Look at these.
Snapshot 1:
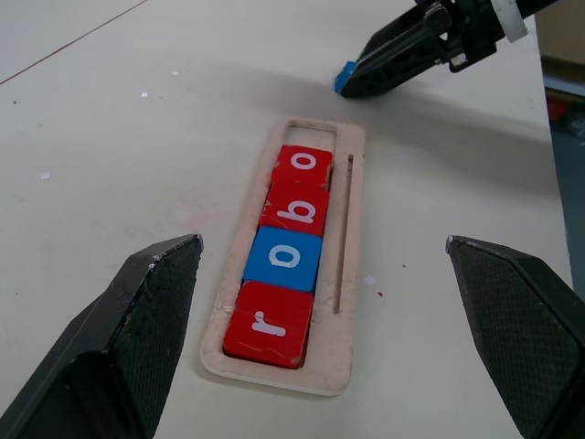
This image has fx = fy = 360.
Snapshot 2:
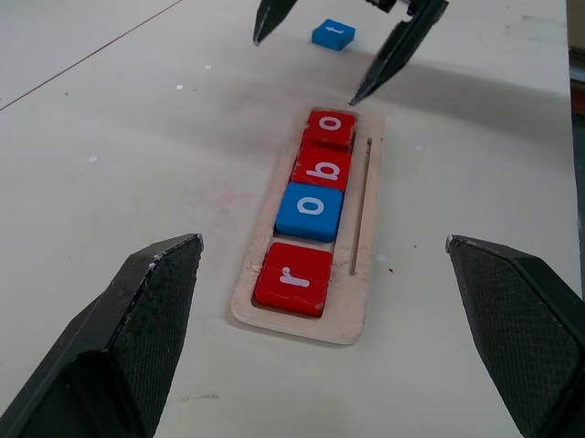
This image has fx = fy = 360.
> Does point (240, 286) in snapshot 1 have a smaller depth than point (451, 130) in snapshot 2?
yep
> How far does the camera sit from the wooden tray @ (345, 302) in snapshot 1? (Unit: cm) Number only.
15.2
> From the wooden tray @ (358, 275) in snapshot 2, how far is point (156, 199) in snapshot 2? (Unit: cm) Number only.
11.4
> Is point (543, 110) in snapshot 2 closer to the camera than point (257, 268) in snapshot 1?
nope
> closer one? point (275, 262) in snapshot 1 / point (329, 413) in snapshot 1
point (329, 413) in snapshot 1
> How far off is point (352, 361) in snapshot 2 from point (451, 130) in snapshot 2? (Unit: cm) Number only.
17.6
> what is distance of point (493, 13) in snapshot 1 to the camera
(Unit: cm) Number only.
20.3
